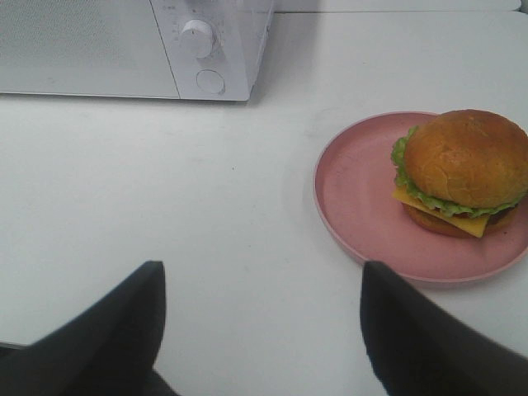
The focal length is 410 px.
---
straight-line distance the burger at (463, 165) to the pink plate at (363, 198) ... 116 mm
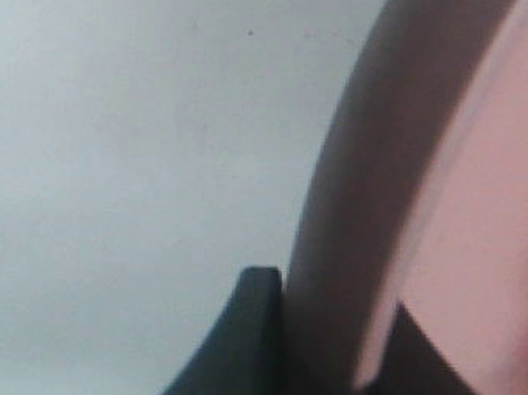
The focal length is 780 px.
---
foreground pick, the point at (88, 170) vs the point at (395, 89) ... The point at (395, 89)
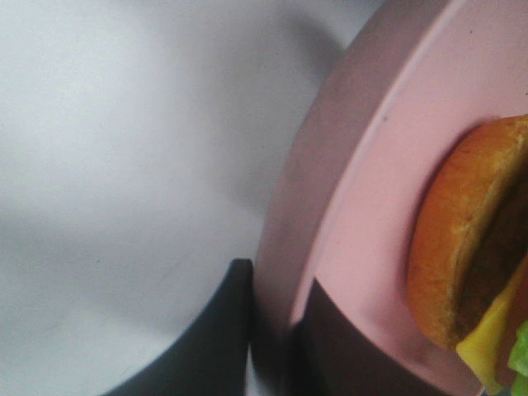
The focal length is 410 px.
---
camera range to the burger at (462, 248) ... 131 mm
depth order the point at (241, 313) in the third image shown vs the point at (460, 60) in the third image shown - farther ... The point at (460, 60) in the third image shown
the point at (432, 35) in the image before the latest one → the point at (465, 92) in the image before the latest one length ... 8 mm
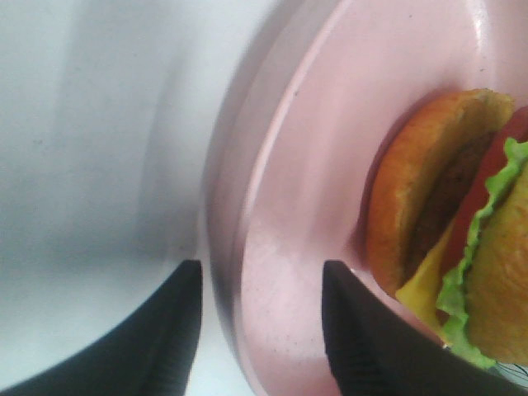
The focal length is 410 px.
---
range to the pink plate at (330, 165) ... 163 mm
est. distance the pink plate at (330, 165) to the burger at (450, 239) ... 51 mm
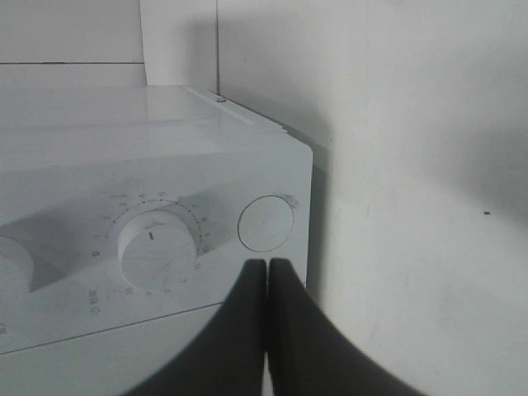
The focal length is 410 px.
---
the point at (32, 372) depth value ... 211 mm
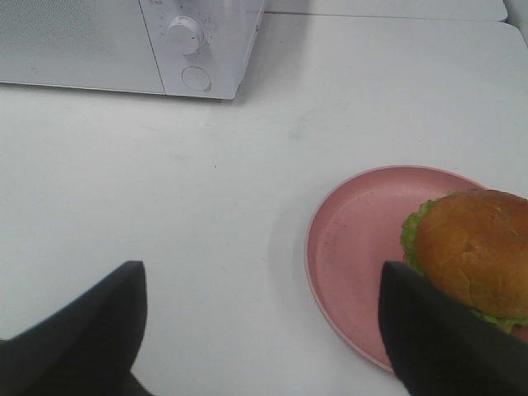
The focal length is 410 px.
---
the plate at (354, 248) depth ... 391 mm
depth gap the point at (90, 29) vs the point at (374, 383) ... 159 mm
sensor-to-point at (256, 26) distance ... 612 mm
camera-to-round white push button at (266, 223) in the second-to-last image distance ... 236 mm
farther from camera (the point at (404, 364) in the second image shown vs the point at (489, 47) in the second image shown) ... The point at (404, 364) in the second image shown
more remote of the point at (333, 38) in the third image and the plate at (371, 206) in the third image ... The point at (333, 38) in the third image
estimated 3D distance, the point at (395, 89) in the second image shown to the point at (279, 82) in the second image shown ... 215 mm
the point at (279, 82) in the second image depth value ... 290 mm
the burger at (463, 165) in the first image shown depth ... 326 mm
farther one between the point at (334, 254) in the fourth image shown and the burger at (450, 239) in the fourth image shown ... The point at (334, 254) in the fourth image shown
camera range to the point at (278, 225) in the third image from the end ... 153 mm
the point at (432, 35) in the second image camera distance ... 75 mm
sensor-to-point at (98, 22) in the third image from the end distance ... 96 mm
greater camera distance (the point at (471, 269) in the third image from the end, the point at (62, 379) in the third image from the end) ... The point at (471, 269) in the third image from the end
